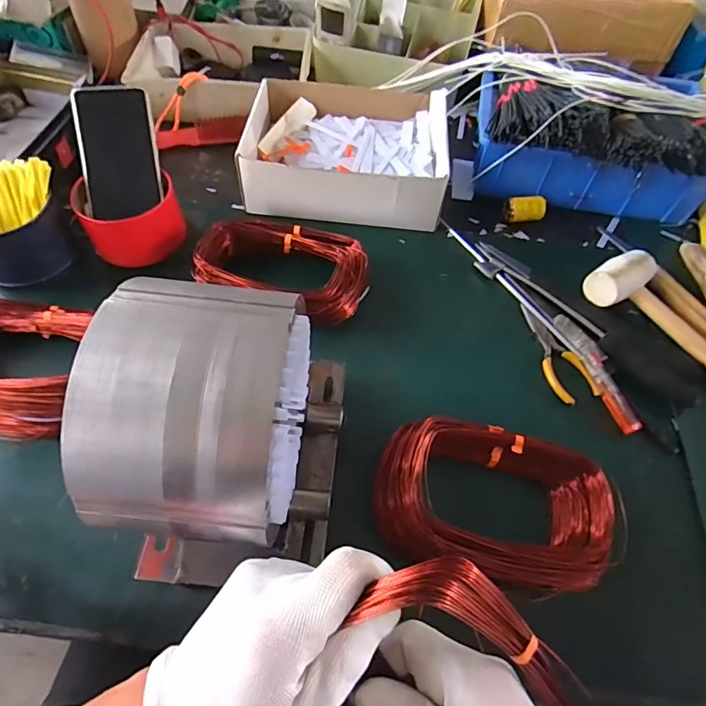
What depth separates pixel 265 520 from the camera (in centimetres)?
24.7

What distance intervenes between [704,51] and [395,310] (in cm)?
64.3

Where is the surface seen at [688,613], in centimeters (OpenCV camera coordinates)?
(26.8, 20.8, 37.2)

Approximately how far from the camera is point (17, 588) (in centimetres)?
35.2

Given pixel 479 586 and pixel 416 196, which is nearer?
pixel 479 586

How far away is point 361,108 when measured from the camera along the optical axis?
63.3 centimetres

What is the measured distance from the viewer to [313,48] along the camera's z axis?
0.704m

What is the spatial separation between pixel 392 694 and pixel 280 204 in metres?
0.488

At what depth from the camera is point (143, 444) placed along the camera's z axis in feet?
0.749

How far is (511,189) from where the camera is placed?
23.99 inches

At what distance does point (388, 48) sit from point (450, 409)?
1.775 ft

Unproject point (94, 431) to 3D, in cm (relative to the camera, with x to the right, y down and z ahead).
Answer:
(-12.6, 3.8, 22.7)

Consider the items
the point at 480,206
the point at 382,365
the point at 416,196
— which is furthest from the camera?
the point at 480,206

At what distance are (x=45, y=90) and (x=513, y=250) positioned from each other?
68.5cm

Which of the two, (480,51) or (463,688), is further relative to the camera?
(480,51)

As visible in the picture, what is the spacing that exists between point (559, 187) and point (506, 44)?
242 millimetres

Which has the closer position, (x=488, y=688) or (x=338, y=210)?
(x=488, y=688)

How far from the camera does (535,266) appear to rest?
0.548m

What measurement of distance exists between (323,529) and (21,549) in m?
0.236

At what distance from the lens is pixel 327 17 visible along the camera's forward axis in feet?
2.194

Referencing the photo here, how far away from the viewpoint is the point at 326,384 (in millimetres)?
426

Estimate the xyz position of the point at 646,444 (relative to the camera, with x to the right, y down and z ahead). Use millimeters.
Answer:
(279, 87, 441)

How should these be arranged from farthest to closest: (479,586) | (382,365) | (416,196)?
(416,196) → (382,365) → (479,586)
